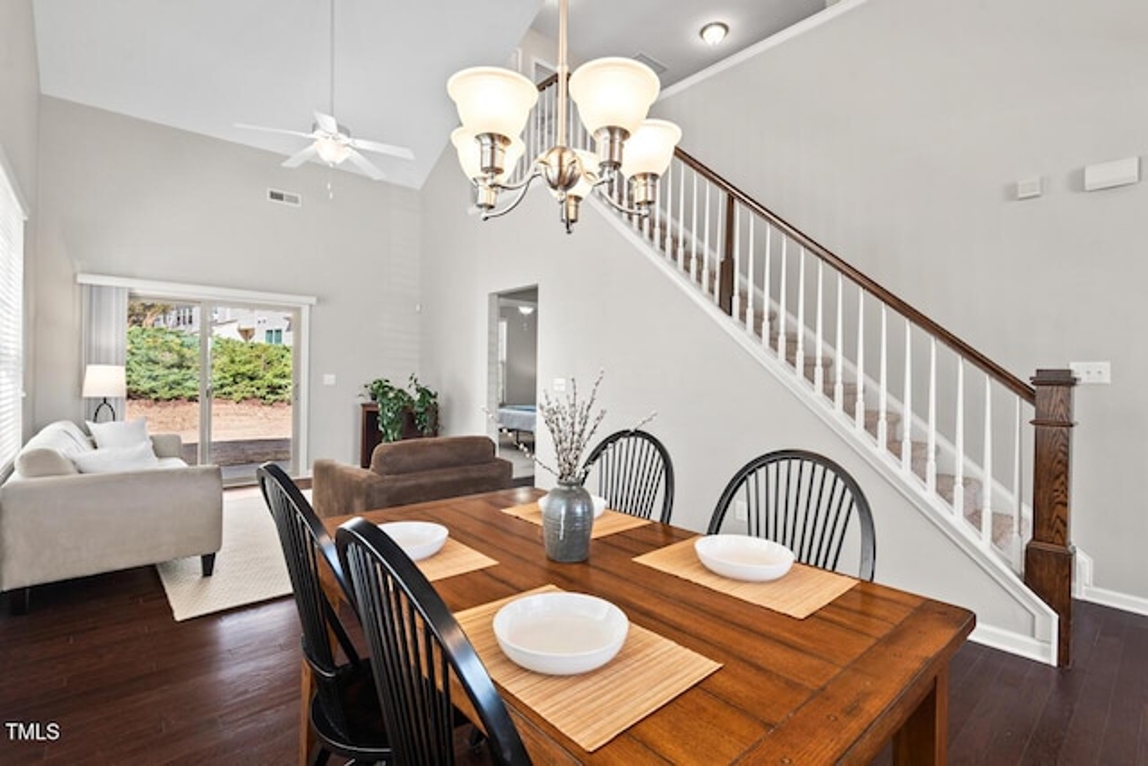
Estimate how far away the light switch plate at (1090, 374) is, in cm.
302.3
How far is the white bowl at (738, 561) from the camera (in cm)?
149.0
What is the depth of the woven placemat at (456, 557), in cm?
148.3
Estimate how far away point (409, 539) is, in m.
1.587
